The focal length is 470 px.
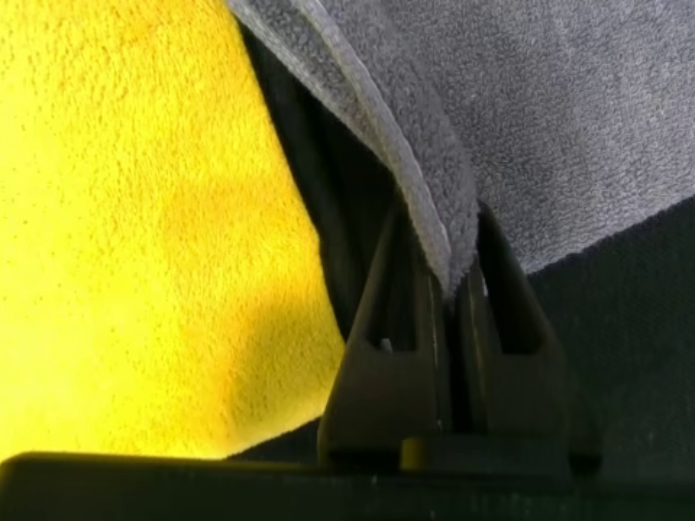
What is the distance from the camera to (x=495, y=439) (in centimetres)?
6.6

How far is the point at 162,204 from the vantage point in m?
0.105

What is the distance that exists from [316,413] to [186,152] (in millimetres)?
68

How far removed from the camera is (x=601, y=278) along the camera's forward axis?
13.5 cm

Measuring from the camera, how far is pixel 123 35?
0.098 metres

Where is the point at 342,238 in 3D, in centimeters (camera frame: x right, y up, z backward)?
(-0.1, 0.5, -11.2)

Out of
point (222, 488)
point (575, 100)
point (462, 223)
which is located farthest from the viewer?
point (575, 100)

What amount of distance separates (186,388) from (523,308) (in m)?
0.077

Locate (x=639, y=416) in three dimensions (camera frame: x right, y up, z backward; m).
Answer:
(0.095, -0.051, -0.146)

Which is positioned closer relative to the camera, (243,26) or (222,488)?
(222,488)

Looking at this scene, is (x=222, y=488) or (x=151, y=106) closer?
(x=222, y=488)

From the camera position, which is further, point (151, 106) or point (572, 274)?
point (572, 274)

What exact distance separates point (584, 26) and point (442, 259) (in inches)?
3.21

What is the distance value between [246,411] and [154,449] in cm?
2.2

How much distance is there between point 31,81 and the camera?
0.096m

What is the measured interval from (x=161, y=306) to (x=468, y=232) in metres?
0.069

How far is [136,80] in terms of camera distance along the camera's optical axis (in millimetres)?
100

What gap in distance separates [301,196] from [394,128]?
29 millimetres

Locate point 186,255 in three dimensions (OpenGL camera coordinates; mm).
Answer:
(-36, 1, -107)

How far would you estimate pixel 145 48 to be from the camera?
10.0 cm

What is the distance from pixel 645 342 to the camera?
142 mm

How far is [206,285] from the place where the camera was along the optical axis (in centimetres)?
10.9

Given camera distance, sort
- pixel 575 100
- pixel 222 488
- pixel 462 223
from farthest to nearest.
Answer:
1. pixel 575 100
2. pixel 462 223
3. pixel 222 488
